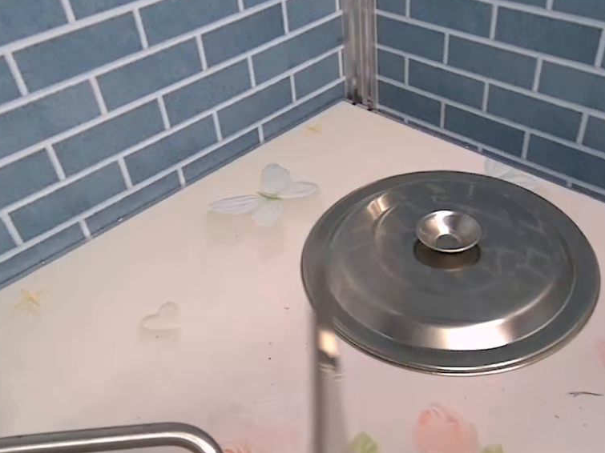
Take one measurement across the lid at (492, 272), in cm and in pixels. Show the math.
Real size ≈ 25.5 cm
Opposite edges: (302, 272), (598, 272)
Apparent size = 598 − 302 = 296 px
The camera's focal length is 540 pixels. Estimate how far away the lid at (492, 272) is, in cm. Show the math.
Depth = focal length × real size ÷ apparent size = 540 × 25.5 ÷ 296 = 46.5 cm
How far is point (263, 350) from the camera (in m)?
0.430
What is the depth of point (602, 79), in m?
0.538
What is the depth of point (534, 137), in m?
0.624
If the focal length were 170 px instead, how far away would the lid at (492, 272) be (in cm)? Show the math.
Depth = focal length × real size ÷ apparent size = 170 × 25.5 ÷ 296 = 14.6 cm
